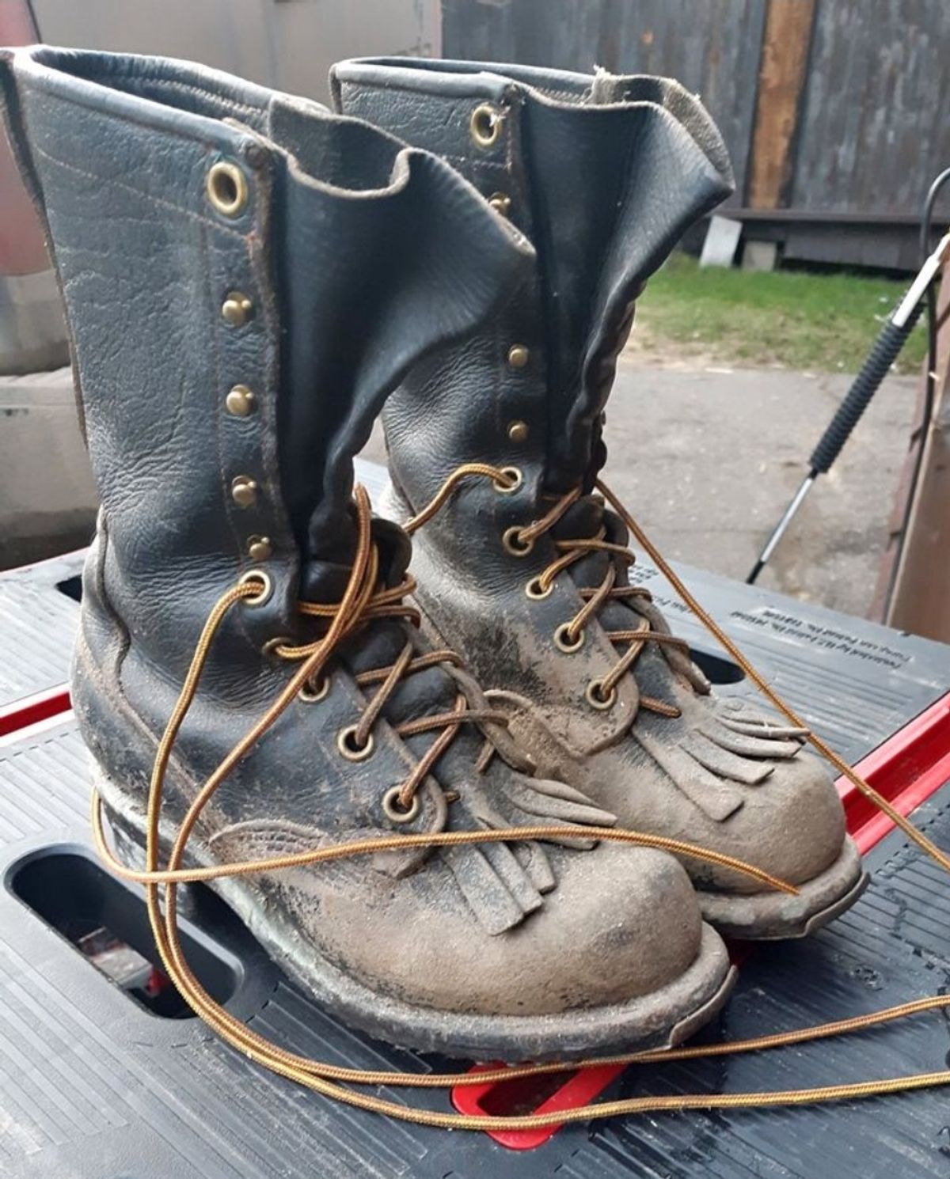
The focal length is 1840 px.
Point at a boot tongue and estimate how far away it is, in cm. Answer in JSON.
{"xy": [366, 290], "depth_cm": 61.2}
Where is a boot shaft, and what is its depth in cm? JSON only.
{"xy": [579, 235], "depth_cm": 71.5}
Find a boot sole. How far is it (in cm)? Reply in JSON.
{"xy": [454, 1026], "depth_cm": 66.4}
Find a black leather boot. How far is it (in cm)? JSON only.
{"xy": [550, 459], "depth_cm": 76.6}
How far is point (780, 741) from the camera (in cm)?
75.7
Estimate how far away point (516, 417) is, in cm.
75.0
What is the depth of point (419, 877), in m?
0.68
